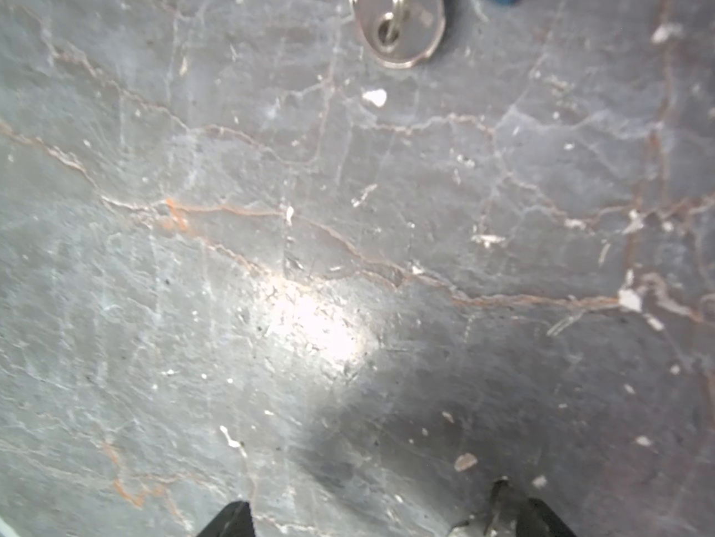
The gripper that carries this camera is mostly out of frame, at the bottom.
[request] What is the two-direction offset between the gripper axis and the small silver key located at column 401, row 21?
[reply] 0.5 cm right, 10.4 cm up
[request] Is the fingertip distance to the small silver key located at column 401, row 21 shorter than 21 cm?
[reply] yep
